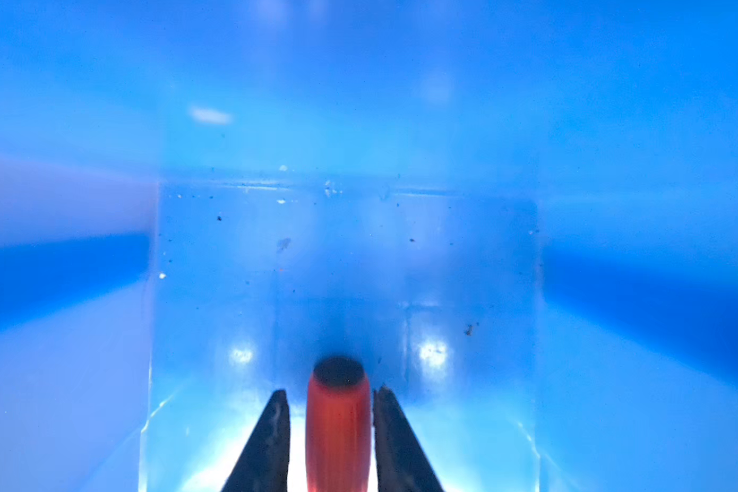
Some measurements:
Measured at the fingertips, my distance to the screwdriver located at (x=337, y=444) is 0.4 inches.
